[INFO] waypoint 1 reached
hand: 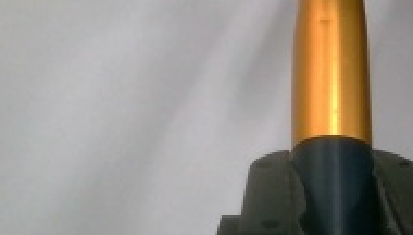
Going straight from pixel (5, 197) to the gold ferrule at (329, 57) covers 12.7cm.
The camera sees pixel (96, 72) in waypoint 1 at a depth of 20.1cm.
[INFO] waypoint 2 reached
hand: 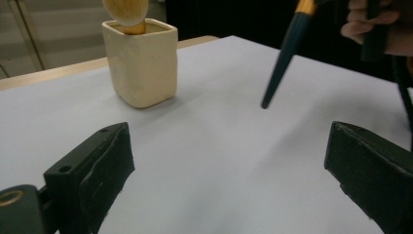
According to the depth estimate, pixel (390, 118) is 35.8cm from the camera.
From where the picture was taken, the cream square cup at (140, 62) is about 26.9cm away.
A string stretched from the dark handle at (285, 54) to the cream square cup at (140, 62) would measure 17.2cm.
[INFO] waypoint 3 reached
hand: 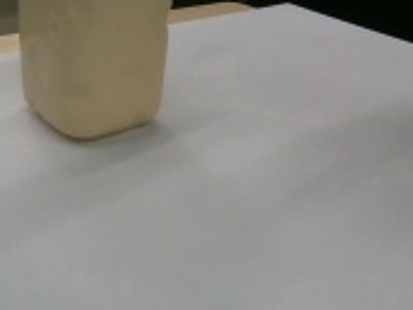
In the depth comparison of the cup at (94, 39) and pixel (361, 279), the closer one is pixel (361, 279).
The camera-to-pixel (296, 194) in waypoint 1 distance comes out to 8.5cm.
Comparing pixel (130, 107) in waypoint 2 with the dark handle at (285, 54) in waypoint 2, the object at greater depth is pixel (130, 107) in waypoint 2.
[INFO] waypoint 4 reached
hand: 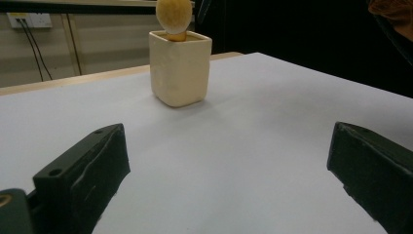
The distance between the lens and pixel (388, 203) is 6.3cm.
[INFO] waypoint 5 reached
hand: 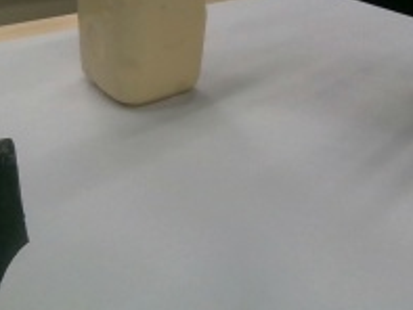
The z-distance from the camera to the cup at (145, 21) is 30.9cm.
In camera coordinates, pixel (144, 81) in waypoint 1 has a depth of 20.1cm.
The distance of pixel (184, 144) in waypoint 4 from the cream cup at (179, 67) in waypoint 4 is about 11.4cm.
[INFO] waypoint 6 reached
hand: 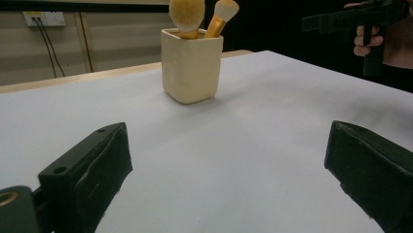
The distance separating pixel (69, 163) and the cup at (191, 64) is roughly 27.3cm.
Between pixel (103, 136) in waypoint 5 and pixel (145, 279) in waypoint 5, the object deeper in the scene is pixel (103, 136) in waypoint 5.
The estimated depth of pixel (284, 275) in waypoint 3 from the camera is 26.2cm.
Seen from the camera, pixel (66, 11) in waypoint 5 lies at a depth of 165.6cm.
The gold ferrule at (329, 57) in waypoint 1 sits 8.6cm from the camera.
